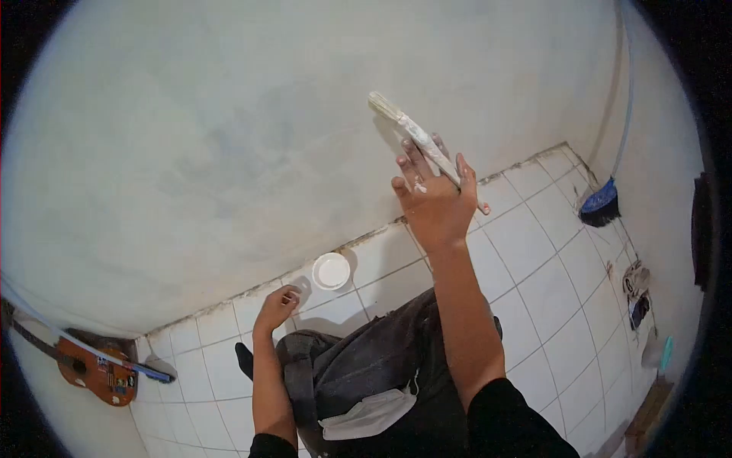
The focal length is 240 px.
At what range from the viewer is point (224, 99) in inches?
10.47

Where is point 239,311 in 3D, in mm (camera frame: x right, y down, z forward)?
(-364, 257, 660)

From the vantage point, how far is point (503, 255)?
0.560 m

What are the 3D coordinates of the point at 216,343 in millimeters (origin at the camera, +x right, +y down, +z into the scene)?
(-457, 376, 622)

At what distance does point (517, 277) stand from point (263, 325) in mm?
653

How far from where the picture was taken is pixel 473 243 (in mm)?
607

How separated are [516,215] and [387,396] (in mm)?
619

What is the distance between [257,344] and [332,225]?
32.6 centimetres

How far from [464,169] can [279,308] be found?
0.455 m

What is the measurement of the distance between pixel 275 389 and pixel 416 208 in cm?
40.5

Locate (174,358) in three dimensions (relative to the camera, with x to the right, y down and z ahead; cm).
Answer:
(-69.8, 49.6, 61.4)

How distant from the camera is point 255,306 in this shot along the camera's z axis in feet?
2.171

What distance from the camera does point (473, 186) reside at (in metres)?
0.254

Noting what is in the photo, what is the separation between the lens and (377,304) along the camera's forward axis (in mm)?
598

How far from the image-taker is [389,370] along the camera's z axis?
0.375 meters

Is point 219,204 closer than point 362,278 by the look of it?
Yes

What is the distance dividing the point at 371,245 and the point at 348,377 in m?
0.377

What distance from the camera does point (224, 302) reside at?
0.683m

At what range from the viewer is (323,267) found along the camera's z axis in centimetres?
55.5
